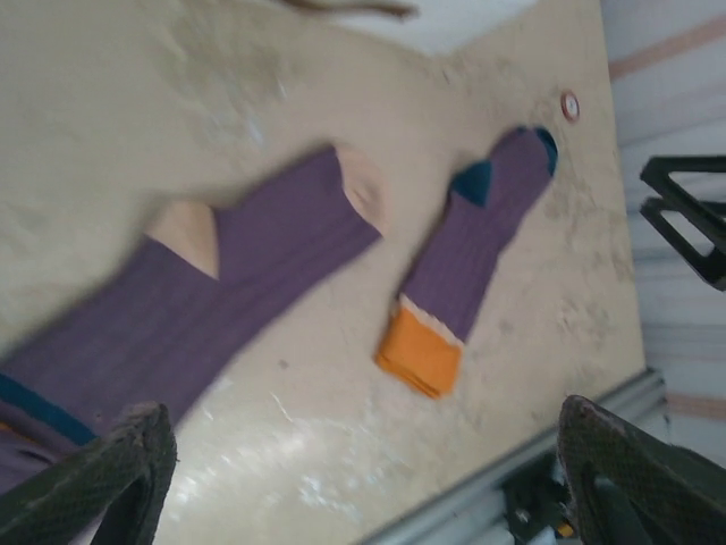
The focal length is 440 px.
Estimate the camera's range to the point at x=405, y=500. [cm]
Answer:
Approximately 35.9 cm.
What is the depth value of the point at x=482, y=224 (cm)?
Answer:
Approximately 42.2 cm.
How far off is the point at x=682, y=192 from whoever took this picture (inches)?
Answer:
Approximately 10.8 in.
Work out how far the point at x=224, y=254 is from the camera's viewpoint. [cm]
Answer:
Approximately 26.7 cm.
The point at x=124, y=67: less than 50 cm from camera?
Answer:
Yes.
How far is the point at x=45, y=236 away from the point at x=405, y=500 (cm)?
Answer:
Approximately 31.6 cm.
